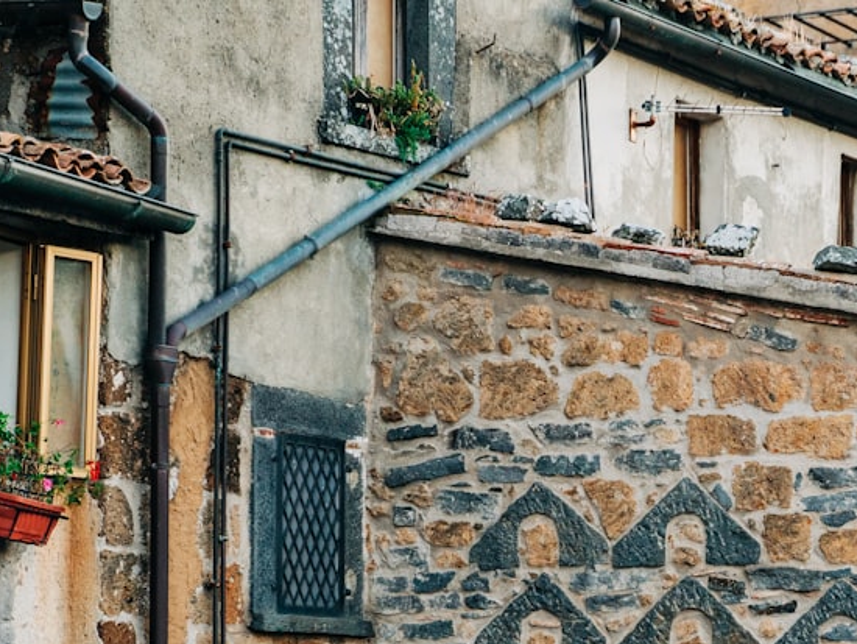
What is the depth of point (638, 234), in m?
11.40
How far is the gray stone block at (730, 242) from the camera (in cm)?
1135.2
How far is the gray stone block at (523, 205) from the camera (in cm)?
1155.5
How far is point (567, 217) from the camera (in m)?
11.42
